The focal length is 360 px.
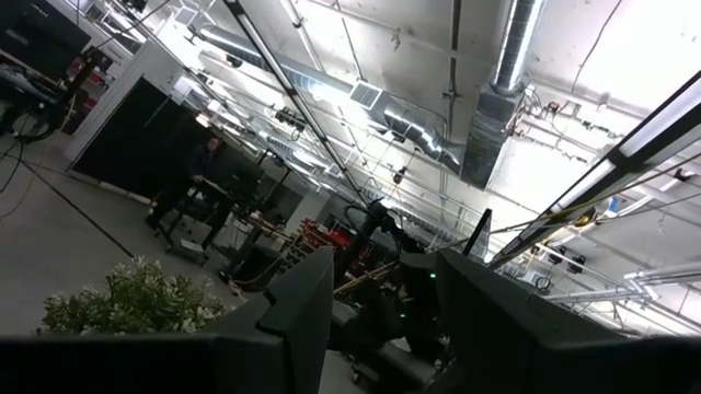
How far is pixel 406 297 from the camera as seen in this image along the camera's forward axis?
0.55 meters

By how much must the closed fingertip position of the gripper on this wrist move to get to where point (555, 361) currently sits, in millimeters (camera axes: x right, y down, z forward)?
(20, 5, -57)

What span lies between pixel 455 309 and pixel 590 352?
43 mm

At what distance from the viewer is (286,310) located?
66 mm

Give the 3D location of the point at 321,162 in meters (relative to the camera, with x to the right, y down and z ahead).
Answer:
(-0.420, -0.496, 4.670)

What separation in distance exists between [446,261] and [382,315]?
47.1cm

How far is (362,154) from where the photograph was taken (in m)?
4.48

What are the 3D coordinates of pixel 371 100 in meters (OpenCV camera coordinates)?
(0.170, -0.927, 3.281)

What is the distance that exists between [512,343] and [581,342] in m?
0.01

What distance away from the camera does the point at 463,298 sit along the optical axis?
8.3 cm

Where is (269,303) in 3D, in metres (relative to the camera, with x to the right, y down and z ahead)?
(-0.016, 0.020, 0.069)

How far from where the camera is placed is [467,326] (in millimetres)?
82

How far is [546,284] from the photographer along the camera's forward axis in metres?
4.12

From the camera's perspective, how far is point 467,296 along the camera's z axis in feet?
0.27

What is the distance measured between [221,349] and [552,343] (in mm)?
49

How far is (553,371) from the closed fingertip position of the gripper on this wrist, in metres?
0.06

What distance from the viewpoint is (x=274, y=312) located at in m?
0.07

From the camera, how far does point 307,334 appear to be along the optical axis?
7.0 centimetres

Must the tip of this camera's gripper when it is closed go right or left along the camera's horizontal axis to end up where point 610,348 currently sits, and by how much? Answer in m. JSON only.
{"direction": "right", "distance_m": 0.021}
